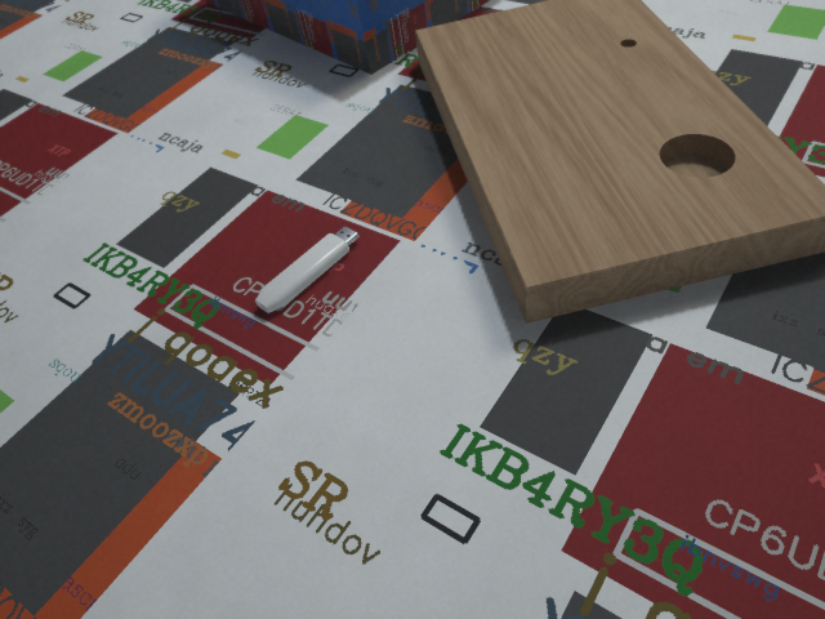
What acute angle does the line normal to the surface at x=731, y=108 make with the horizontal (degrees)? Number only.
90
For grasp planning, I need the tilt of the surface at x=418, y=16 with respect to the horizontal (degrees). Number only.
90
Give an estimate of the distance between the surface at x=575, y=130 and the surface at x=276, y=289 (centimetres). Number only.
13.0
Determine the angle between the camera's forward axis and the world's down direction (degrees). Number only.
41
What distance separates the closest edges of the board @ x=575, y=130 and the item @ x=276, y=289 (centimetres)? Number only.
4.9
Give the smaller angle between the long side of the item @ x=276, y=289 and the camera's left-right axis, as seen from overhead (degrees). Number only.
49
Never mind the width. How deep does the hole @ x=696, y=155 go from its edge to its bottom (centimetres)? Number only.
0.9
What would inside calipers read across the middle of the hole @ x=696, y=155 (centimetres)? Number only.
2.6
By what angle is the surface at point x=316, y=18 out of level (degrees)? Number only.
90
